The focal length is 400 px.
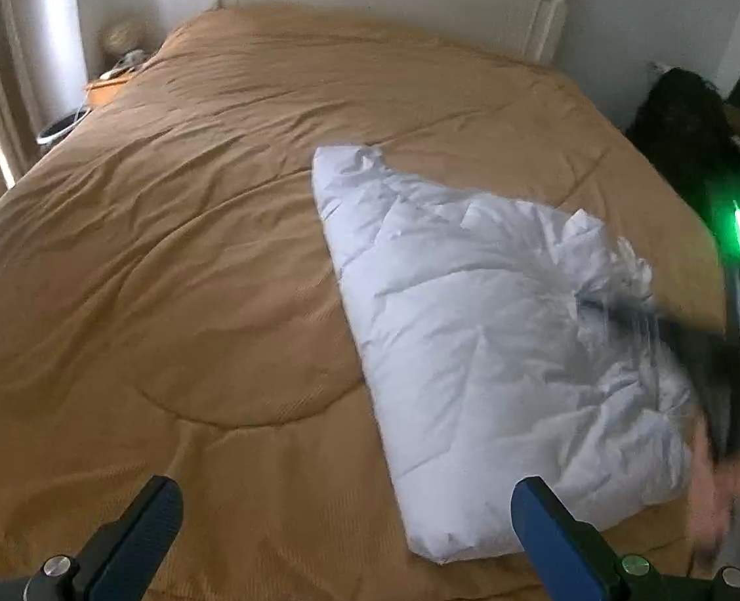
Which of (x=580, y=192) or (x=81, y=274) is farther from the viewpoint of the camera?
(x=580, y=192)

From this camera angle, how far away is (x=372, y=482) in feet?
1.034

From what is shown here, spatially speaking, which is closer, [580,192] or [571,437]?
[571,437]

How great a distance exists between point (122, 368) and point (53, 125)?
5.862 feet

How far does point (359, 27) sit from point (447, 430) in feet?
5.194

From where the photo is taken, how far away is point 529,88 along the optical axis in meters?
1.201

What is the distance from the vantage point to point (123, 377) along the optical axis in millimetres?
328

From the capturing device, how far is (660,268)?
64.2cm

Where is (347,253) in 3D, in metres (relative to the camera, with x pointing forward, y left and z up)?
(0.379, 0.021, 0.044)

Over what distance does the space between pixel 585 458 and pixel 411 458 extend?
0.404 feet

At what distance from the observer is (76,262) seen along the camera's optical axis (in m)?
0.404

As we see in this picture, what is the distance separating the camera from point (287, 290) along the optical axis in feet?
1.420

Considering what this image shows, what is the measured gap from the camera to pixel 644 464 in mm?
248

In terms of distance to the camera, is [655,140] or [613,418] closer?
[613,418]

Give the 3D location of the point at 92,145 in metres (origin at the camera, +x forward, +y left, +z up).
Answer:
(0.580, 0.490, 0.308)

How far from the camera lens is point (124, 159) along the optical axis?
554 mm

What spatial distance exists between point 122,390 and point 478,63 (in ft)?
4.922

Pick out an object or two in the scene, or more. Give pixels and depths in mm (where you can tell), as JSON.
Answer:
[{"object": "dark bag", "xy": [683, 119]}, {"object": "white padded garment", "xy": [487, 342], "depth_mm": 278}, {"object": "tan bed cover", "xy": [159, 316], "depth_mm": 380}, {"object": "white headboard", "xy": [546, 8]}]
